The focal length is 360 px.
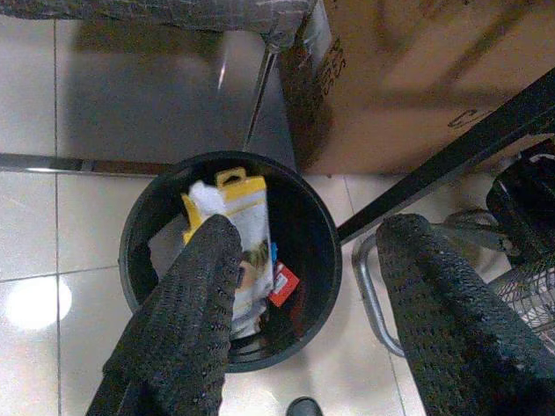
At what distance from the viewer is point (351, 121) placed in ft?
1.854

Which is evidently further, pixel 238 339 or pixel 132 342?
pixel 238 339

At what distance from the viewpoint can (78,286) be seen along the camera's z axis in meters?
0.604

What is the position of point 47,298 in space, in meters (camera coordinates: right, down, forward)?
(-0.382, 0.150, 0.588)

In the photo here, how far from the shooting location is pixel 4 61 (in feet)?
2.259

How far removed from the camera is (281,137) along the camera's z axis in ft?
2.636

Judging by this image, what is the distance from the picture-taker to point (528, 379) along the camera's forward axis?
0.174 feet

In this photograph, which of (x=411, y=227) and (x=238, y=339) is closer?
(x=411, y=227)

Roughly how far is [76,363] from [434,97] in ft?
2.257

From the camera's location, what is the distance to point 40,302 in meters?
0.584

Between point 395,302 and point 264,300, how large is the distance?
47.4 cm

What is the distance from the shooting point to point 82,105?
69.9cm

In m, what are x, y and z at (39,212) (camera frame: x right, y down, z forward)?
(-0.419, 0.008, 0.624)

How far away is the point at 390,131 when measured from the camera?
60.2 cm

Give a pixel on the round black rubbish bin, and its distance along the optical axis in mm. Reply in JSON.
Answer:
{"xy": [142, 228], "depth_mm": 438}

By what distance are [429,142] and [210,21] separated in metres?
0.485

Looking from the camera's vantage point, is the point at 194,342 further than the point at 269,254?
No

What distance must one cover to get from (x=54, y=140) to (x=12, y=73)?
0.163 metres

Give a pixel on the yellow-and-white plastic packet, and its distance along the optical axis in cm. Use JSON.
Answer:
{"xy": [248, 229], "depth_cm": 49.8}
